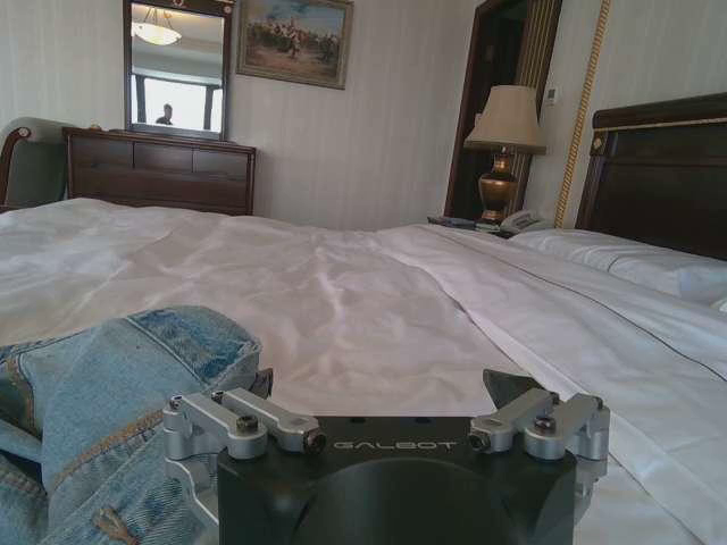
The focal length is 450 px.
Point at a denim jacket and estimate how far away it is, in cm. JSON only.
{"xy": [84, 396], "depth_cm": 29.0}
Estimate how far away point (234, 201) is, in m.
2.91
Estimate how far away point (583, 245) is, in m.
1.46
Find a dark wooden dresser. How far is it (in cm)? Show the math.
Pixel: (134, 169)
Opposite edges: (68, 163), (253, 180)
Span in the image = √((253 - 68)² + (180 - 163)²) = 186 px
Physical span ≈ 110.1 cm
Depth = focal length × physical span / span in the image = 450 × 110.1 / 186 = 266.4 cm
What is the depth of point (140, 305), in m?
0.62
